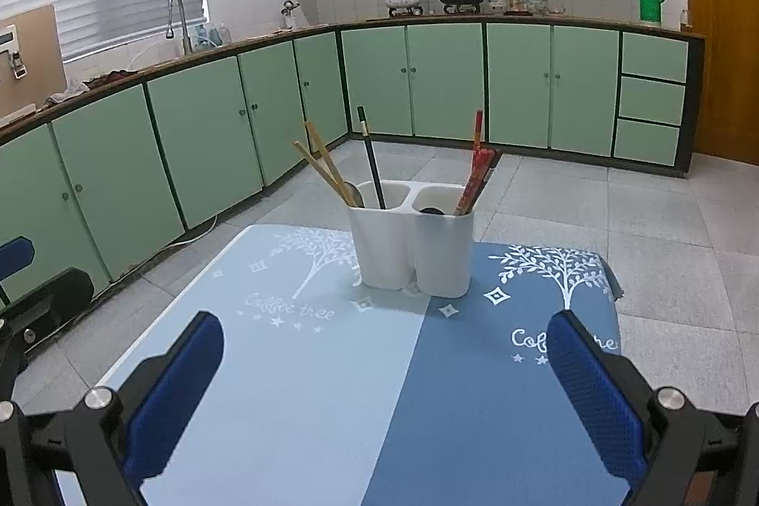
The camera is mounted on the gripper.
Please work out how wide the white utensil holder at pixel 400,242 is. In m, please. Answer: 0.142 m
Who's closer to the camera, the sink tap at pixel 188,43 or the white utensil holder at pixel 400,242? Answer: the white utensil holder
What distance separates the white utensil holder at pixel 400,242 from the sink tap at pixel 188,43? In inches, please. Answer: 77.7 in
